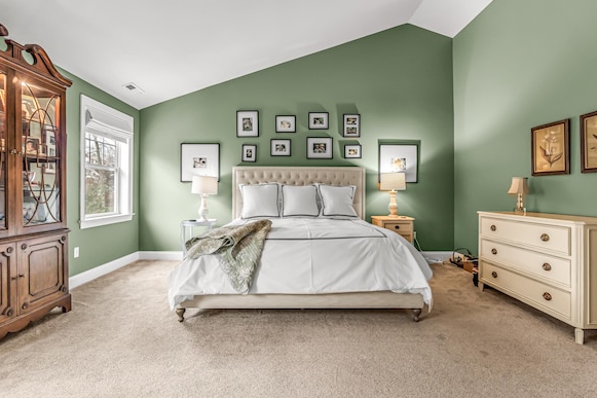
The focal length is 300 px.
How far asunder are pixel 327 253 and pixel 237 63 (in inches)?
121

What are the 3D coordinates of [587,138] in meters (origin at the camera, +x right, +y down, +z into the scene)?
(2.46, -0.52, 2.52)

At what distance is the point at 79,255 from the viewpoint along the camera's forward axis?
11.0 feet

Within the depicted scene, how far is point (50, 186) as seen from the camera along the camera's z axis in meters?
2.47

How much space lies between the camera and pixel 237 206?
14.6ft

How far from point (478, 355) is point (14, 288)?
314 cm

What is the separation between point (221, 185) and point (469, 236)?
3.66 meters

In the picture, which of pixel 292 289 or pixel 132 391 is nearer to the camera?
pixel 132 391

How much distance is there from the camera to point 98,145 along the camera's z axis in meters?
3.87

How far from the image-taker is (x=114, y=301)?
282 cm

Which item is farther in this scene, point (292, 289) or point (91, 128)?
point (91, 128)

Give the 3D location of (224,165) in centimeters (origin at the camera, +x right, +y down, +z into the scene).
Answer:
(-113, -51, 455)

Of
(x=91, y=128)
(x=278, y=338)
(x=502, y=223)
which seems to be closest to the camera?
(x=278, y=338)

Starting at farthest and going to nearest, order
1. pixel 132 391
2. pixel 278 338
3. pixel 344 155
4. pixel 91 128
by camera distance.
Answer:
pixel 344 155, pixel 91 128, pixel 278 338, pixel 132 391

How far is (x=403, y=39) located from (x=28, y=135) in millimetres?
4666

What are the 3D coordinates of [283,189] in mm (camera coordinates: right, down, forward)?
(-212, -124, 4081)

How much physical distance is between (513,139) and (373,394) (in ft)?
10.7

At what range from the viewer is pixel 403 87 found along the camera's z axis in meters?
4.50

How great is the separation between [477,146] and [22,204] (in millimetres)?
4828

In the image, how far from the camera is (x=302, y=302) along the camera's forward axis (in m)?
2.36

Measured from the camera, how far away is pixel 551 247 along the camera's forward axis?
224 centimetres

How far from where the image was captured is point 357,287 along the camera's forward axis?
2.32m

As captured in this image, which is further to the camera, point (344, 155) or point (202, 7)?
point (344, 155)
